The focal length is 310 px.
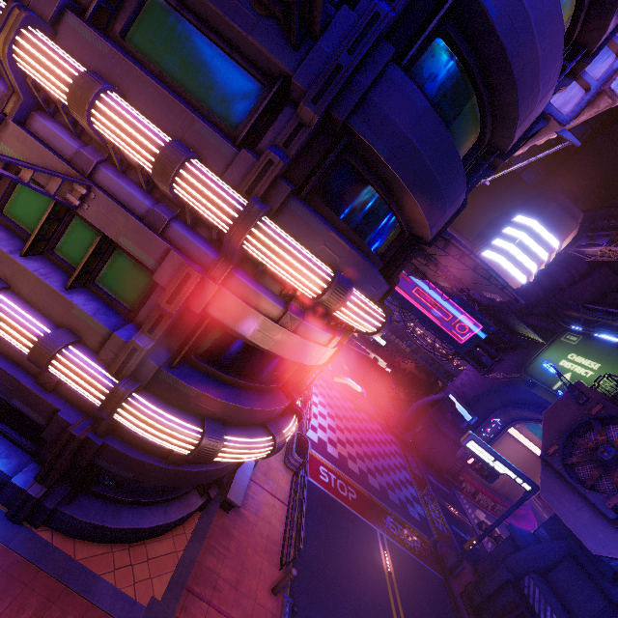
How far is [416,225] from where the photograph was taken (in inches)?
315

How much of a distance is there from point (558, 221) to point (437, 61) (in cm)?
5992

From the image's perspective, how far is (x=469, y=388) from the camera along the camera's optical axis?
109 ft

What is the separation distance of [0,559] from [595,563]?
22454mm

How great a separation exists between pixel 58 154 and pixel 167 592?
11.1 m

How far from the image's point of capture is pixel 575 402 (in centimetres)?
1734

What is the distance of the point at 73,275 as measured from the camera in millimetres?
6758

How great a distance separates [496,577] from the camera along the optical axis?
16.8m

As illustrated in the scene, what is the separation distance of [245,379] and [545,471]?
17.5 metres

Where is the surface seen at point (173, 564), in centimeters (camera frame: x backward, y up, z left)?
(-895, -740, 393)

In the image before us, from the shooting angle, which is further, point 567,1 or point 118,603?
point 118,603

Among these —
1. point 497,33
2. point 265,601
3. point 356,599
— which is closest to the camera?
point 497,33

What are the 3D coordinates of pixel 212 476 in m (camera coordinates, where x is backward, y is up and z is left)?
(-9.01, -4.88, 2.80)

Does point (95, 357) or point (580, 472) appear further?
point (580, 472)

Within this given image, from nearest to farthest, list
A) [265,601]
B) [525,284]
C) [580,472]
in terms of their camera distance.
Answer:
1. [265,601]
2. [580,472]
3. [525,284]

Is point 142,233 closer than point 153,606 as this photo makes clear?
Yes

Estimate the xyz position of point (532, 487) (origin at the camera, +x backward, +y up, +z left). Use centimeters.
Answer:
(-1747, -1007, -1264)

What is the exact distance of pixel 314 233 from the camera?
6.39 metres

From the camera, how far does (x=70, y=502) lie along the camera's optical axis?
7.78 meters

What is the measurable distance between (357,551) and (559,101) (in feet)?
66.9

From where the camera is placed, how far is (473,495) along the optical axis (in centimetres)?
3284

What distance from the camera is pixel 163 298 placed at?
631 cm

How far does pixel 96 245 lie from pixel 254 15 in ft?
17.9
